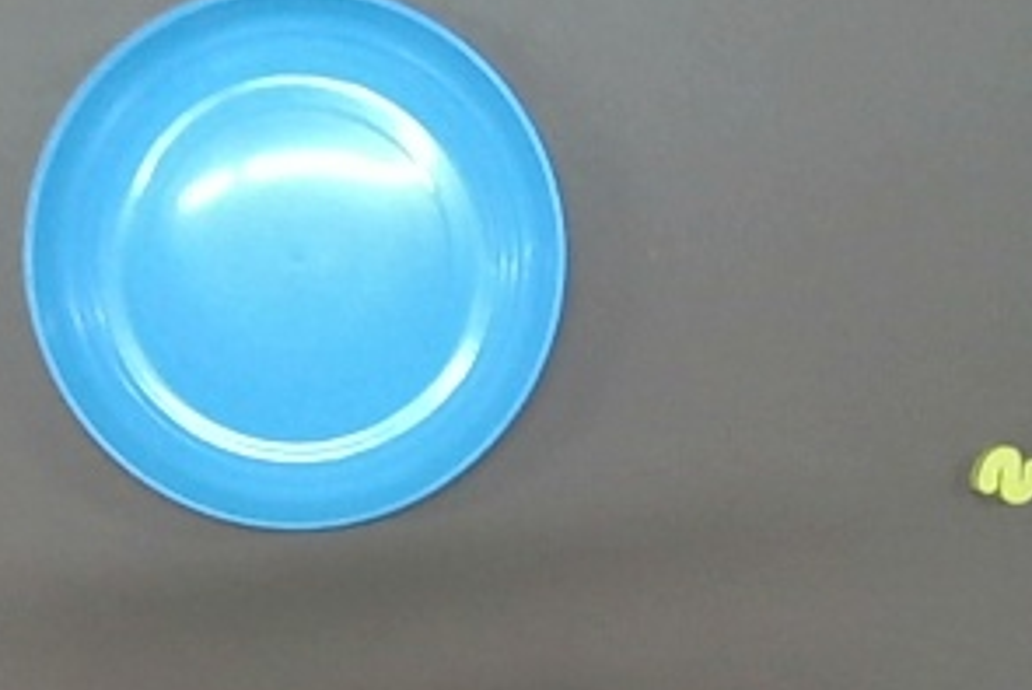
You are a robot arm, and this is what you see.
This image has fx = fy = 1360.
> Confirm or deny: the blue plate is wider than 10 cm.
yes
